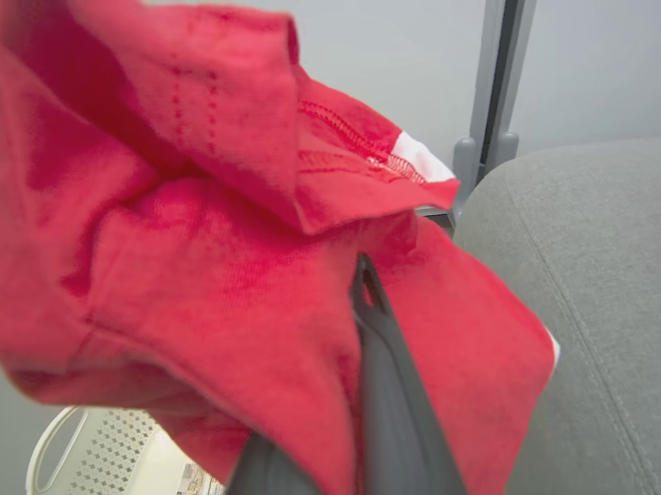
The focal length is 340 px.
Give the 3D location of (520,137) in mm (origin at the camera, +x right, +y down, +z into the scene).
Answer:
(363, -212, 618)

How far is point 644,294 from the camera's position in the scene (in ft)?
0.68

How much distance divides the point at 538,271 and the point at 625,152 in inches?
7.91

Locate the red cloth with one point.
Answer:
(186,240)

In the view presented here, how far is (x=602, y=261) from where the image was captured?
238mm

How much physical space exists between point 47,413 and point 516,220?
2.633 feet

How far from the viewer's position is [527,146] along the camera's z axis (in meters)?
0.63

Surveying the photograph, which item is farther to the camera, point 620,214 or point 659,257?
point 620,214

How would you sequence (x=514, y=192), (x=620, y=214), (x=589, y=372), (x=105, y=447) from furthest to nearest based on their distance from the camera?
(x=105, y=447) → (x=514, y=192) → (x=620, y=214) → (x=589, y=372)

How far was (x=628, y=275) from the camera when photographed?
0.727 feet

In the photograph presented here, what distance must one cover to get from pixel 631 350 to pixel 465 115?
19.75 inches

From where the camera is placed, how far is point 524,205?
1.045 feet

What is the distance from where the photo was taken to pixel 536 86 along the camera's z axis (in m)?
0.55

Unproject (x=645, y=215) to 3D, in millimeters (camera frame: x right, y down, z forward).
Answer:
(256, -26, 252)

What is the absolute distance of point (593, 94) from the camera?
55.2 cm

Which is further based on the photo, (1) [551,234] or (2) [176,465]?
(2) [176,465]

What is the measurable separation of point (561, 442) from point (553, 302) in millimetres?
94

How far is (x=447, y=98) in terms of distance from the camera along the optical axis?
568 mm
